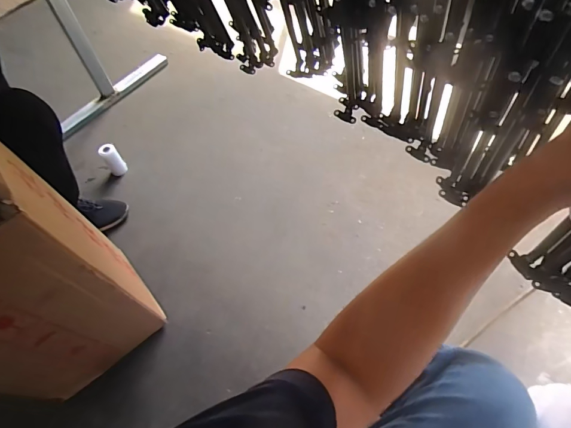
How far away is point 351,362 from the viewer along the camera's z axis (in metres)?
0.281

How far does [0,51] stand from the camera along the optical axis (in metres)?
1.013

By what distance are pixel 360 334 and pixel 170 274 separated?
2.625ft

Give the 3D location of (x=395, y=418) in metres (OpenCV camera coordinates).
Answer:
(0.135, 0.251, 0.448)

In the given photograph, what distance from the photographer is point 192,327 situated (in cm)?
92.6

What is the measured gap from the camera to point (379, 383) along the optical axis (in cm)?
27.6

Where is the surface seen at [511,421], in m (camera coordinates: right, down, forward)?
(0.246, 0.226, 0.397)

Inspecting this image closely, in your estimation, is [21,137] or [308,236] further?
[308,236]

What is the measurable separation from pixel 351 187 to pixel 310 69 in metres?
0.581

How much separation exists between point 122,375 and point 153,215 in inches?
17.47

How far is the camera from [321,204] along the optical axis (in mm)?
1084

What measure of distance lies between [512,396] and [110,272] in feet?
2.306

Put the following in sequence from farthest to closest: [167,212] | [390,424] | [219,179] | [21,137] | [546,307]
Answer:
1. [219,179]
2. [167,212]
3. [546,307]
4. [21,137]
5. [390,424]

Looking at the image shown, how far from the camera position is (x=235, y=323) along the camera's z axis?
94.3cm

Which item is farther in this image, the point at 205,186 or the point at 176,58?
the point at 176,58

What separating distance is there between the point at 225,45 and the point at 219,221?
56.4 centimetres

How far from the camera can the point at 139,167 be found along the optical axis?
48.04 inches

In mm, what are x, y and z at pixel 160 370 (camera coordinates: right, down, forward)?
(-311, 390, 906)

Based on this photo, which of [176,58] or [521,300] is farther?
[176,58]

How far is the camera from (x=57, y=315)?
2.127 feet

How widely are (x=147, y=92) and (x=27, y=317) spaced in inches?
40.80

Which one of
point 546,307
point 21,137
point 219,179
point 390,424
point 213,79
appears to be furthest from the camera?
point 213,79

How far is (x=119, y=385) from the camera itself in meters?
0.881
